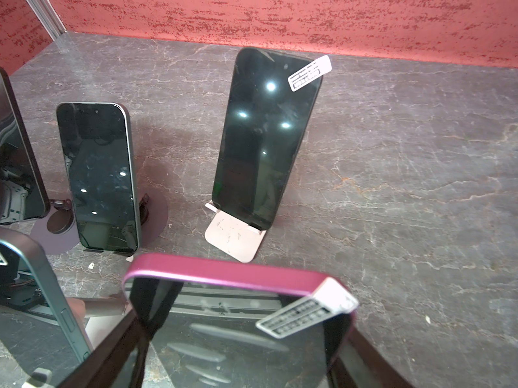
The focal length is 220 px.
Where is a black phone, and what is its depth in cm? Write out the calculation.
Pixel: (95, 124)
Edge pixels: (91, 102), (108, 250)
Apparent size = sqrt((108 - 91)^2 + (250 - 102)^2) = 149 px
Real size: about 14.3 cm
Distance from the camera = focal length * real size / apparent size = 220 * 14.3 / 149 = 21.1 cm
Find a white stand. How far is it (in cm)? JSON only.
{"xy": [230, 235], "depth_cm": 26.8}
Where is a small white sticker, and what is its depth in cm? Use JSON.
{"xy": [319, 68], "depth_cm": 15.4}
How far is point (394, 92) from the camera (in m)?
0.380
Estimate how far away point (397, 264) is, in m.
0.242
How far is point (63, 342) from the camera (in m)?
0.129
